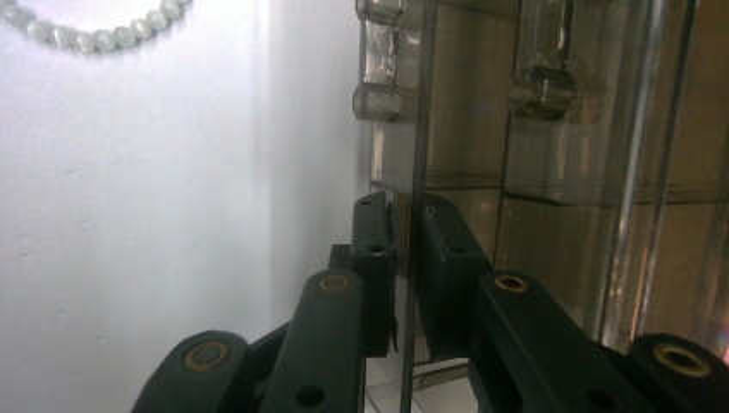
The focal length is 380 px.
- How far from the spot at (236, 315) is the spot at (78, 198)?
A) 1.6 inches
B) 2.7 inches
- B
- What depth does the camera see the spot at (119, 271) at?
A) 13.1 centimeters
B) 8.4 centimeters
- A
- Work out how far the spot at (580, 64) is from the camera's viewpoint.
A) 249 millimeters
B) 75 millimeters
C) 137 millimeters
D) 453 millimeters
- B
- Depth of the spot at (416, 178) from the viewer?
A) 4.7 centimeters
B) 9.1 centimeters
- B
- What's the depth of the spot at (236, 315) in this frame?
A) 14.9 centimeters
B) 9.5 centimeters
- A
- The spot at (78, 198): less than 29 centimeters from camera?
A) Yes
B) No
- A
